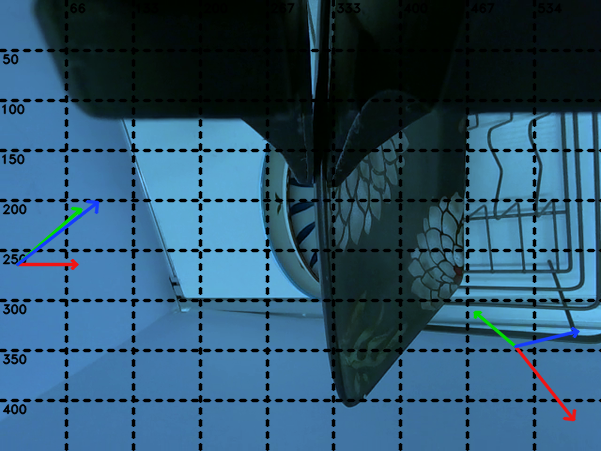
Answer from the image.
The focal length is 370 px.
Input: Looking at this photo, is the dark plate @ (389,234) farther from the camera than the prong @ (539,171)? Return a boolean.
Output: false
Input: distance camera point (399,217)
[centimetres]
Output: approx. 20.3 centimetres
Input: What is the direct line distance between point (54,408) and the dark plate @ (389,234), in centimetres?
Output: approx. 55.0 centimetres
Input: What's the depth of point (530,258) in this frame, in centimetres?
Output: approx. 39.3 centimetres
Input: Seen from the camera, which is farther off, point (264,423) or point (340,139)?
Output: point (264,423)
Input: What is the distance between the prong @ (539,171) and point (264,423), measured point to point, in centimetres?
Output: approx. 37.8 centimetres
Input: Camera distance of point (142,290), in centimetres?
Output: approx. 71.0 centimetres
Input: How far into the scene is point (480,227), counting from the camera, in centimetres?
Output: approx. 40.8 centimetres
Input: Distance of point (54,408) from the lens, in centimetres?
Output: approx. 49.6 centimetres
